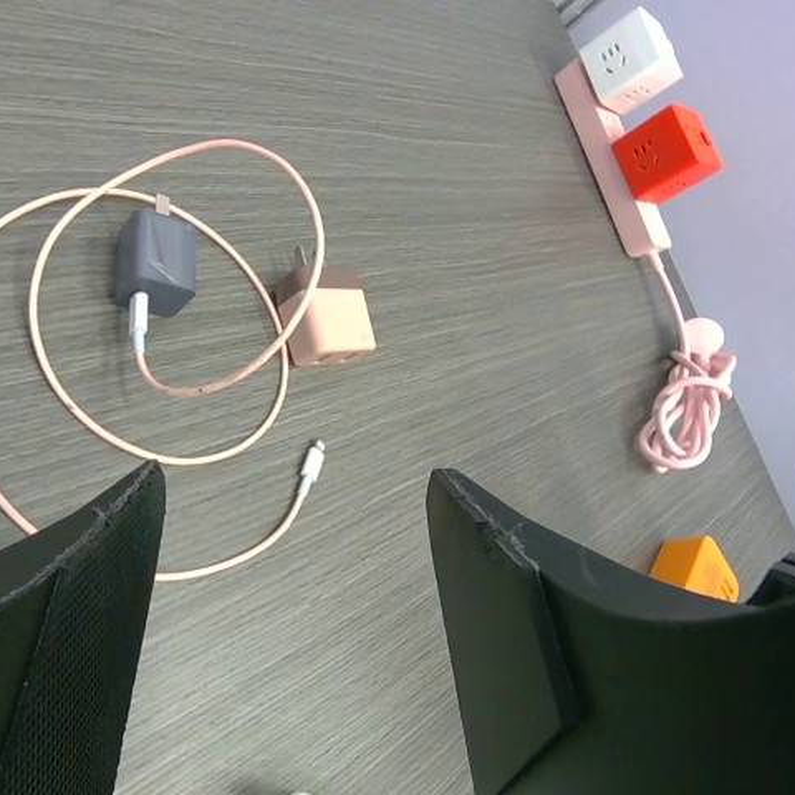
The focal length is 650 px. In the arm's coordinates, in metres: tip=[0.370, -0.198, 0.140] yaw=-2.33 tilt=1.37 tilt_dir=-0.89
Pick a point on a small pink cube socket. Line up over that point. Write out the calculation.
Small pink cube socket: pixel (335, 332)
Going straight down, the gripper lands at: (116, 572)
Error right in the image: about 0.082 m
Error up in the image: about 0.119 m
Image right, in the arm's axes = (cos(yaw), sin(yaw)) = (cos(-2.33), sin(-2.33)) = (-0.688, -0.725)
Image up, in the arm's axes = (-sin(yaw), cos(yaw)) = (0.725, -0.688)
Move = error right * image right + error up * image up = 0.082 * (-0.688, -0.725) + 0.119 * (0.725, -0.688) = (0.030, -0.141) m
Target = tip + move = (0.370, -0.198) + (0.030, -0.141) = (0.400, -0.339) m
Length of the move = sqrt(0.030^2 + (-0.141)^2) = 0.144 m
Already lined up (within 0.02 m)? 0.144 >= 0.02, so no
